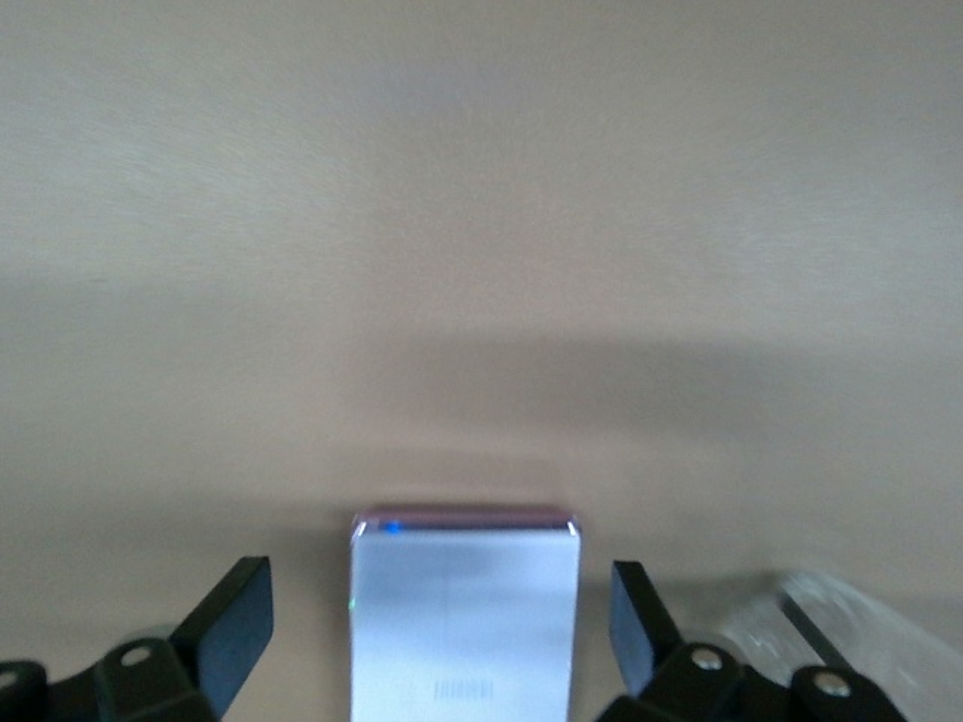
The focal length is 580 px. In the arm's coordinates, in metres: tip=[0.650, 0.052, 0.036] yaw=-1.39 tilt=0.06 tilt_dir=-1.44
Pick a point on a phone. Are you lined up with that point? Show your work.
Phone: pixel (465, 620)
Spot straight below the gripper: (446, 539)
Offset right in the image: about 0.006 m
Offset up in the image: about -0.031 m
Image right, in the arm's axes = (cos(yaw), sin(yaw)) = (cos(-1.39), sin(-1.39)) = (0.180, -0.984)
Image up, in the arm's axes = (-sin(yaw), cos(yaw)) = (0.984, 0.180)
Move = offset right * image right + offset up * image up = 0.006 * (0.180, -0.984) + (-0.031) * (0.984, 0.180) = (-0.029, -0.011) m
Goal = tip + move = (0.650, 0.052) + (-0.029, -0.011) = (0.621, 0.041) m
Distance to move = sqrt((-0.029)^2 + (-0.011)^2) = 0.031 m
Lined up (within 0.02 m)? 0.031 >= 0.02, so no
